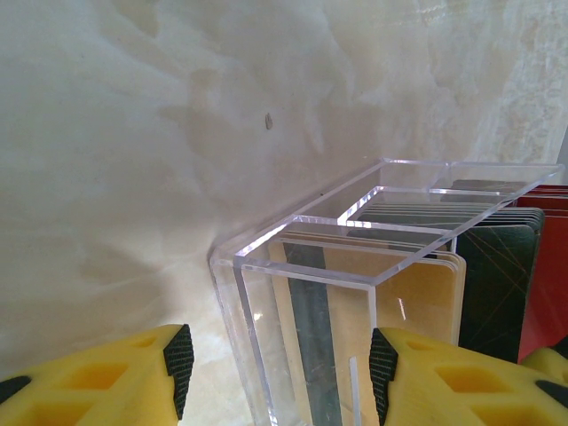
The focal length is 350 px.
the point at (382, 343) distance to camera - 8.3 cm
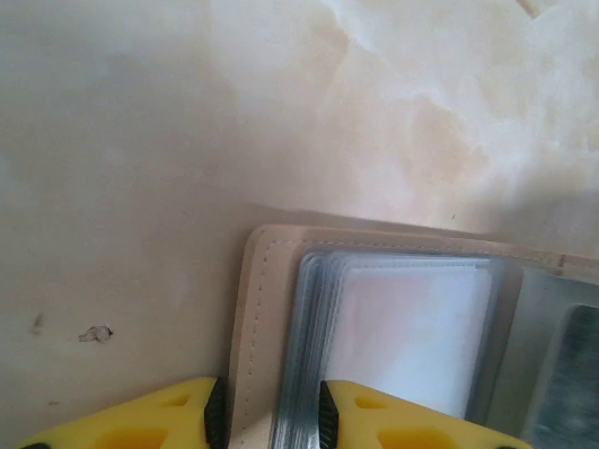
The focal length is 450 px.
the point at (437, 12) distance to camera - 10.6 cm
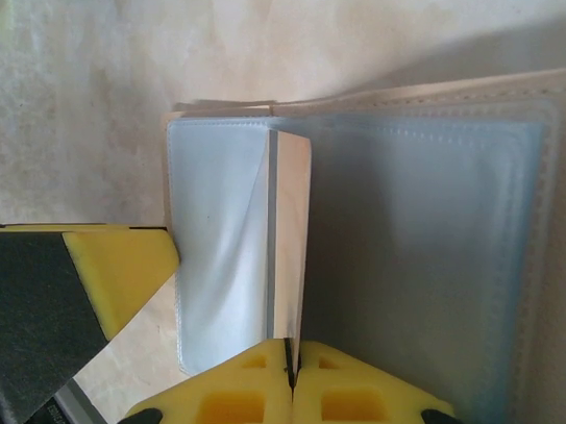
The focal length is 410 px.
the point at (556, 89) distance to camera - 7.3 cm
